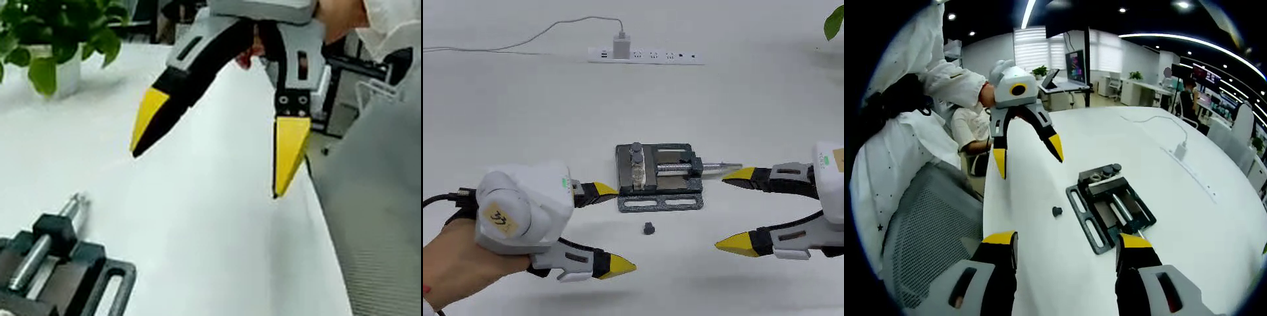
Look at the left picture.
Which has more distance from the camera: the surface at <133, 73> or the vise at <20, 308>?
That's the surface at <133, 73>.
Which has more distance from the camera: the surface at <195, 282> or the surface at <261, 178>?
That's the surface at <261, 178>.
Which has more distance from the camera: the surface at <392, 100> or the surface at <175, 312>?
That's the surface at <392, 100>.
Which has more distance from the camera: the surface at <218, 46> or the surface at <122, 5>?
That's the surface at <122, 5>.
